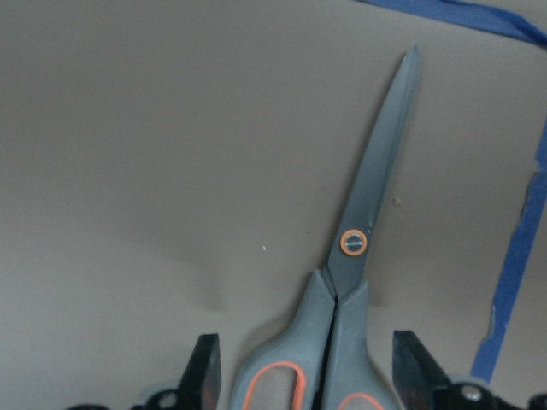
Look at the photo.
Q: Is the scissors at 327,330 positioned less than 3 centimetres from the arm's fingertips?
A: Yes
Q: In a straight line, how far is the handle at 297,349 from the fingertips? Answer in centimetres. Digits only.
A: 0.5
